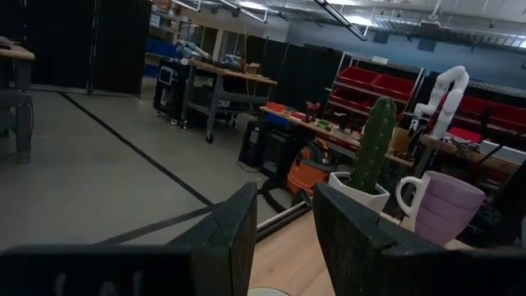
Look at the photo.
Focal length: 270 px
> If the gripper swept sideways toward the lilac mug @ x=448, y=200, which of its sides, right or left, would the gripper reach last, as seen from the camera?
right
> To centre the white handle @ x=406, y=206 in the frame, would a right or left pan of the camera help?
right
> Which direction, right or left, would you tug the white handle @ x=406, y=206 to get it nearer the middle of the image?
left
